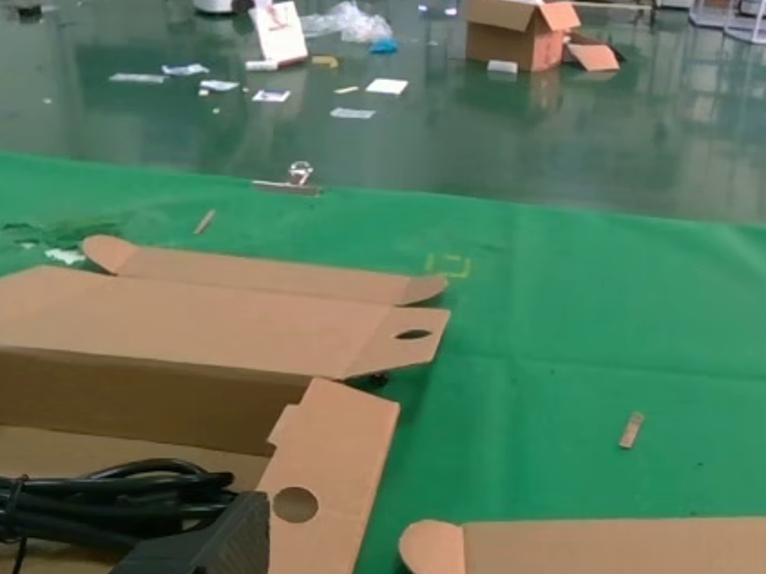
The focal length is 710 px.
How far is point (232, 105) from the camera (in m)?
3.365
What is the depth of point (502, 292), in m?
0.596
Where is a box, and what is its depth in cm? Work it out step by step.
Position in the image: (509, 31)
Endpoints: (467, 29), (563, 38)
Apparent size = √((563 - 467)² + (38 - 29)²) = 96 px
Real size ≈ 57.2 cm
Depth = focal length × real size / apparent size = 710 × 57.2 / 96 = 423.0 cm
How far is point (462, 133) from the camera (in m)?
3.258
